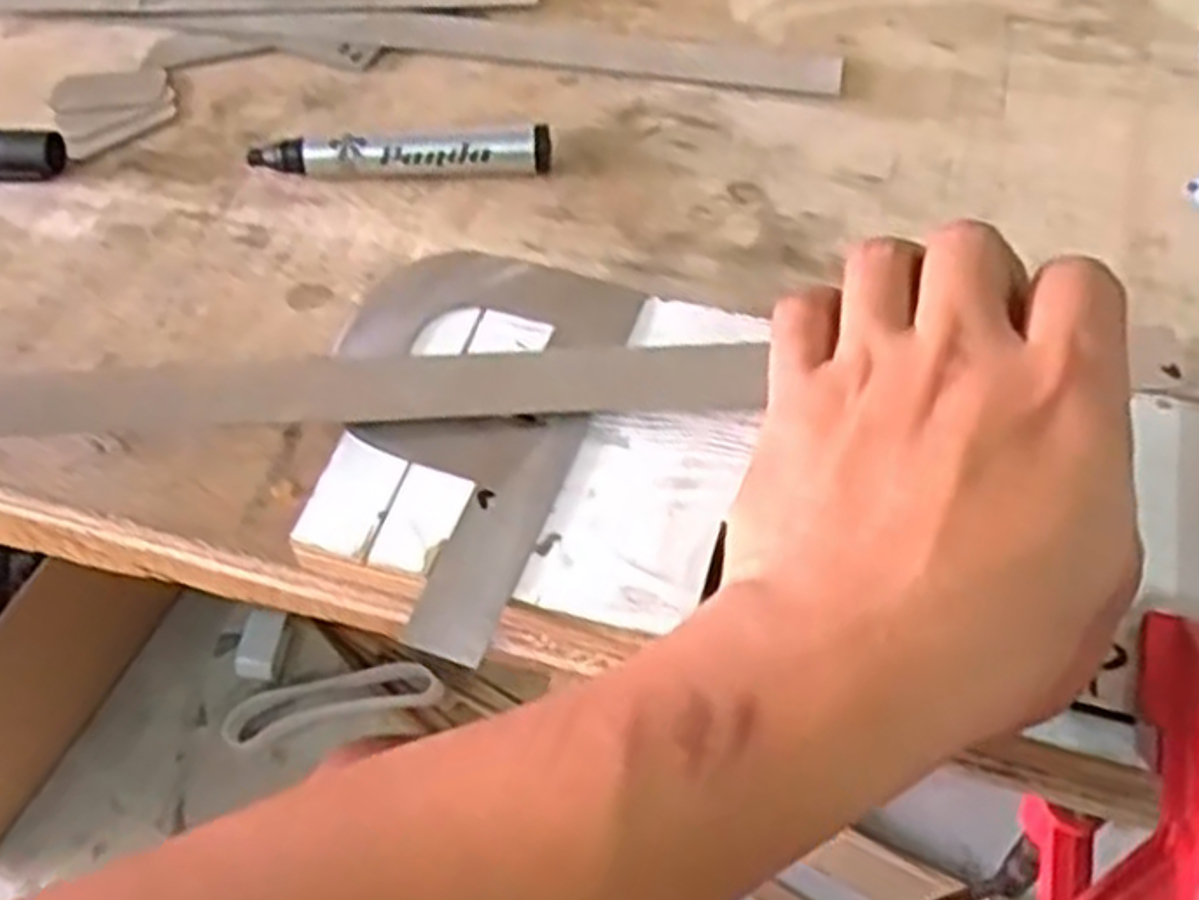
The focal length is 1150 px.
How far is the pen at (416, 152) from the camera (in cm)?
44.5
